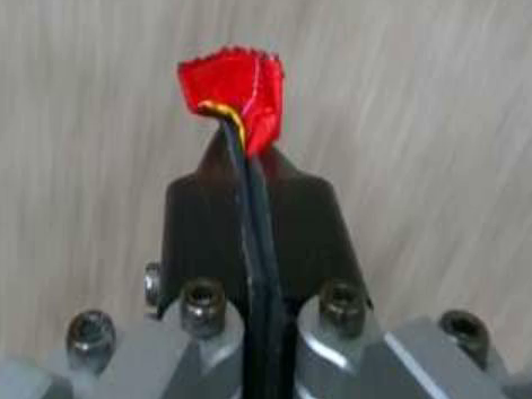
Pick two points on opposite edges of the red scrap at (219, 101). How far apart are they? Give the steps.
Actual span ≈ 2.4 cm
Endpoints: (184, 100), (283, 104)
Span in the image = √((283 − 184)² + (104 − 100)²) = 99 px
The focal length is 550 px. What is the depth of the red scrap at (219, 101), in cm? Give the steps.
Distance from the camera = focal length × actual span / span in the image = 550 × 2.4 / 99 = 13.3 cm
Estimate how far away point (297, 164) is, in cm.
16.7
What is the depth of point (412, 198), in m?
0.165
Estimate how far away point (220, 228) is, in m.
0.113
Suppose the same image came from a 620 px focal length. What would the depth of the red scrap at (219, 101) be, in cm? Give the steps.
Distance from the camera = focal length × actual span / span in the image = 620 × 2.4 / 99 = 15.0 cm
